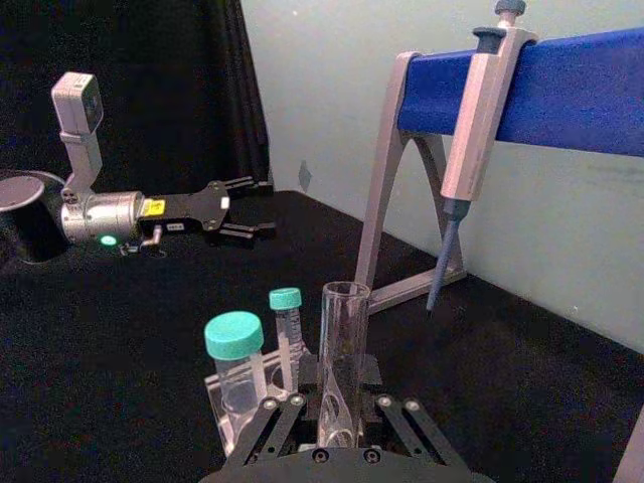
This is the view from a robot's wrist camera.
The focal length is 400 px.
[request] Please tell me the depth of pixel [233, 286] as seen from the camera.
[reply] ~55cm
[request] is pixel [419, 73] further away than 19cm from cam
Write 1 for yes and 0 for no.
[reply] 1
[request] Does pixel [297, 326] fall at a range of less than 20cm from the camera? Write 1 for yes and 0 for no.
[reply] 0
